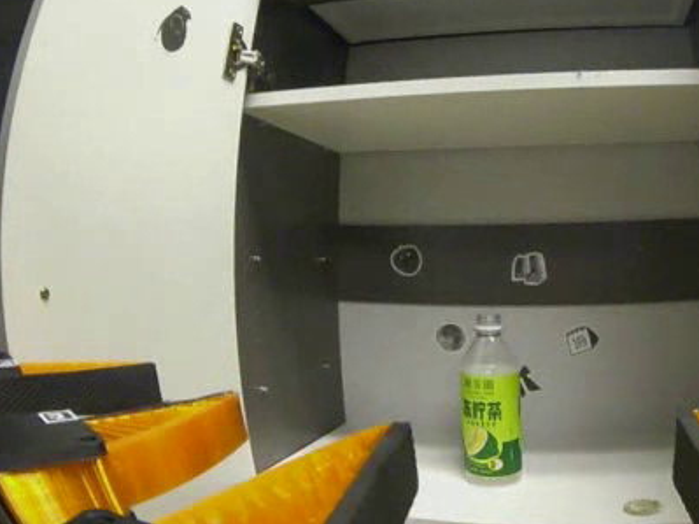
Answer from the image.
Distance from the spot at (360, 286) to the spot at (536, 386), in centimeters?
about 26.9 centimetres

Which is nearer in depth, the spot at (536, 386) or the spot at (289, 92)?
the spot at (289, 92)

Estimate the distance from the camera to the spot at (405, 356). I need it in centimeters.
about 72.3 centimetres

Of the spot at (573, 460) and the spot at (692, 81), which has the smaller depth?
the spot at (692, 81)

For this image, is the spot at (396, 309) less than 150 centimetres away from the camera? (yes/no)
yes

Find the distance between the spot at (360, 286) and the camera. I need it in centimeters.
about 74.4 centimetres

